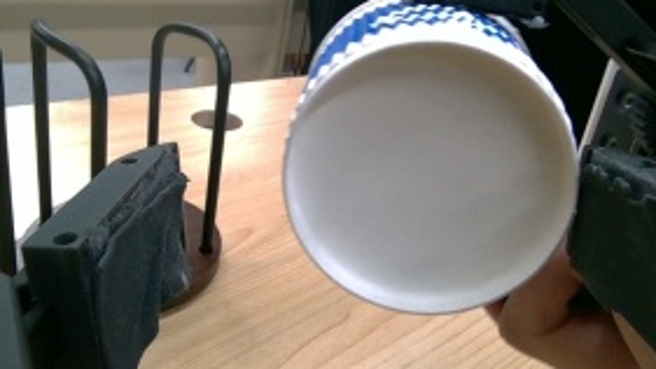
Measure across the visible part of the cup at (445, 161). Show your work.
Actual span ≈ 5.4 cm
Edges: (290, 127), (575, 191)
Apparent span = √((575 - 290)² + (191 - 127)²) = 292 px
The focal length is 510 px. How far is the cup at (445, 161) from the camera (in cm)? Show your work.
Distance = focal length × actual span / apparent span = 510 × 5.4 / 292 = 9.4 cm
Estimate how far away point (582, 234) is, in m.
0.096
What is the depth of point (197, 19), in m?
1.714
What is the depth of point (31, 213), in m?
0.313
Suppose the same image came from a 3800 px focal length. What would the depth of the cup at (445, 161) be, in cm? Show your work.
Distance = focal length × actual span / apparent span = 3800 × 5.4 / 292 = 70.3 cm
